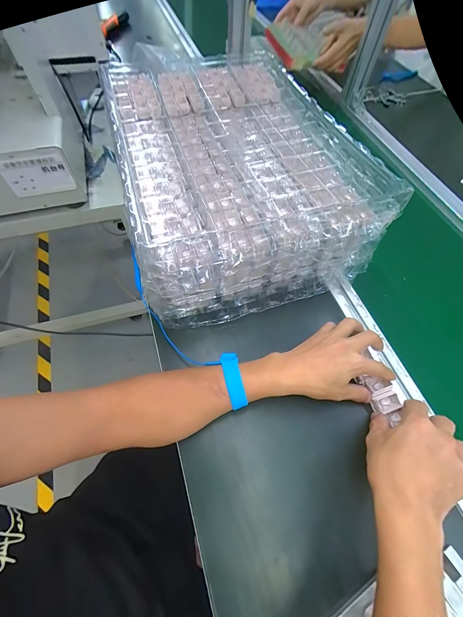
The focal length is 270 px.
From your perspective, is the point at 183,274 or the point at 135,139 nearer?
the point at 183,274

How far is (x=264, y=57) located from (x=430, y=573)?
813 mm

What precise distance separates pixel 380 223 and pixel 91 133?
0.85m

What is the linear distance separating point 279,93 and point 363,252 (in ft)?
1.18

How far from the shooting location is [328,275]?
1.458 ft

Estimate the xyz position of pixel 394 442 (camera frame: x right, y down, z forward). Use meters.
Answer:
(0.167, 0.137, 0.281)

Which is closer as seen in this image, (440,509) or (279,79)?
(440,509)

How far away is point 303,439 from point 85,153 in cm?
84.7

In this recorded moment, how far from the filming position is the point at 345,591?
0.29 m

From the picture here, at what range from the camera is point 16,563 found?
0.733ft

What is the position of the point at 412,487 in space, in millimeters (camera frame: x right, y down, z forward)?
(162, 160, 246)

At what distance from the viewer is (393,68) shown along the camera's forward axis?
0.90 meters

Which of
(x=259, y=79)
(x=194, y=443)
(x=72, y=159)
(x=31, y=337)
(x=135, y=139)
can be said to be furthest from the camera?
(x=31, y=337)

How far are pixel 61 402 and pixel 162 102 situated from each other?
19.71 inches

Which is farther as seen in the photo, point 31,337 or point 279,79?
point 31,337

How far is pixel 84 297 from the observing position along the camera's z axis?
1487mm

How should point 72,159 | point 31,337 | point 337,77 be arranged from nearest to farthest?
1. point 72,159
2. point 337,77
3. point 31,337

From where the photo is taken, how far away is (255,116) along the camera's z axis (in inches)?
19.29

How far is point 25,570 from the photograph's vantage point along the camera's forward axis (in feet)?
0.75

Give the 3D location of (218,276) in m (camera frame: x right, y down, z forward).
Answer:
(-0.018, -0.043, 0.367)

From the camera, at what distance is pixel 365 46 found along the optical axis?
672 mm

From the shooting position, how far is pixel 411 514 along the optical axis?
0.23 metres

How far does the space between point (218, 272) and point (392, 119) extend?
867mm
